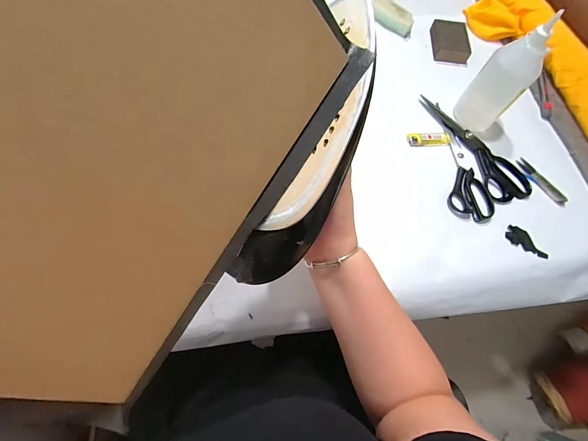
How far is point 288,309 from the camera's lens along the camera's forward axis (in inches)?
16.91

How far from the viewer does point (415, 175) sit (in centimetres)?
56.9

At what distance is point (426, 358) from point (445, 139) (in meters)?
0.39

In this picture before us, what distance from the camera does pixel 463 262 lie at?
19.15 inches

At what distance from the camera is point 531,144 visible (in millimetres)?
624

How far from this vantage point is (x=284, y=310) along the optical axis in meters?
0.43

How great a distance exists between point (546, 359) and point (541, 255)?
95.6 centimetres

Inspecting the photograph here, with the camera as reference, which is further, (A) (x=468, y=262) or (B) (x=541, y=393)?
(B) (x=541, y=393)

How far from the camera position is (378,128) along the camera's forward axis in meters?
0.61

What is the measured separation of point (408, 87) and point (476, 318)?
101.9 centimetres

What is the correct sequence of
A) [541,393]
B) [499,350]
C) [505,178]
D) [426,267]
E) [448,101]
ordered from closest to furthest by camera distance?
[426,267] → [505,178] → [448,101] → [541,393] → [499,350]

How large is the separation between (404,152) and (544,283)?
0.31 m

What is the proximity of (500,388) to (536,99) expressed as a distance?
1051 millimetres

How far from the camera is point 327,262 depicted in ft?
1.15

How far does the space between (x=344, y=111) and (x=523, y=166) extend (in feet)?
1.62

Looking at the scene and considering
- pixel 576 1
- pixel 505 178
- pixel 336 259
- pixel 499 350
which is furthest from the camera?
pixel 499 350

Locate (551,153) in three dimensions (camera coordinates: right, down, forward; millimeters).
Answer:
(494, -128, 591)

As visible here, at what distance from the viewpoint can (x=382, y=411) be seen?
0.37 metres

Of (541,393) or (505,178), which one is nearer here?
(505,178)

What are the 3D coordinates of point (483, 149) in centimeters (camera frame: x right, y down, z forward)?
(33.7, -12.7, 55.0)

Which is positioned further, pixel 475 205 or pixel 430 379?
pixel 475 205

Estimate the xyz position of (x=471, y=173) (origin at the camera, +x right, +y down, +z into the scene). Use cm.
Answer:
(30.9, -8.2, 53.8)

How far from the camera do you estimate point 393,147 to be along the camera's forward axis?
59.8 cm
